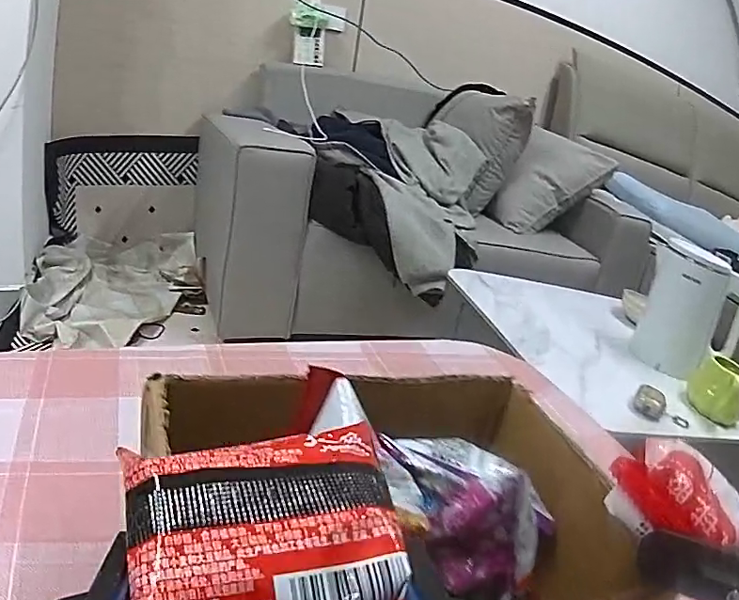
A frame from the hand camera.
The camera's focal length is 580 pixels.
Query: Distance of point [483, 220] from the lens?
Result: 228.6 cm
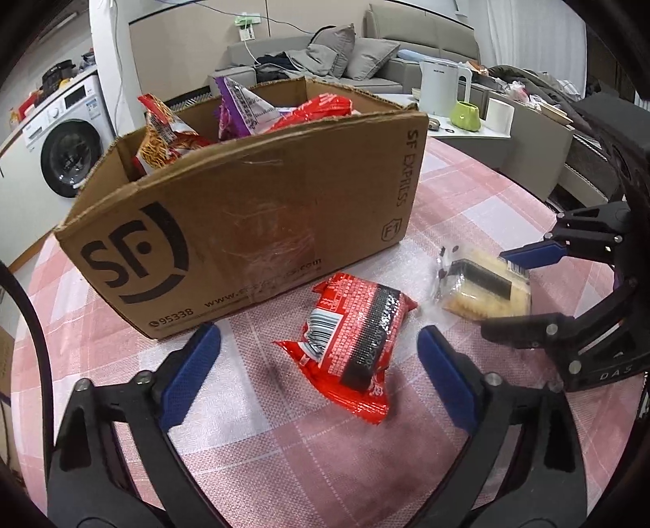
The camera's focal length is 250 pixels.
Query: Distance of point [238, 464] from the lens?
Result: 12.2 cm
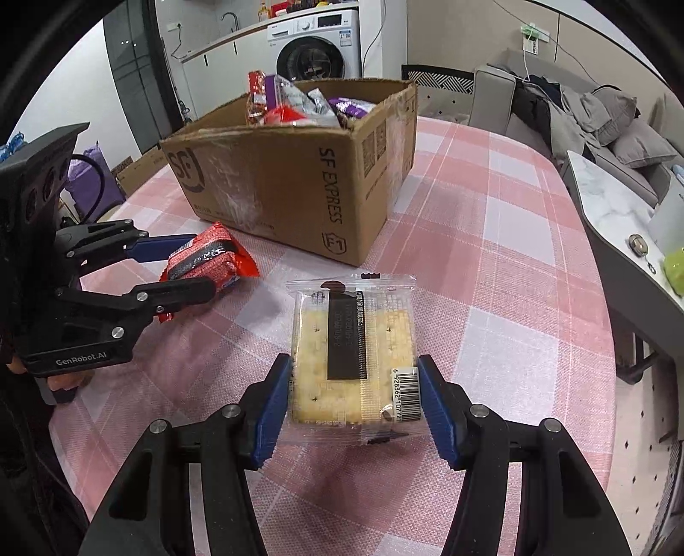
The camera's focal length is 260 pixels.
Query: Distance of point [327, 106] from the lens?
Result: 19.5 cm
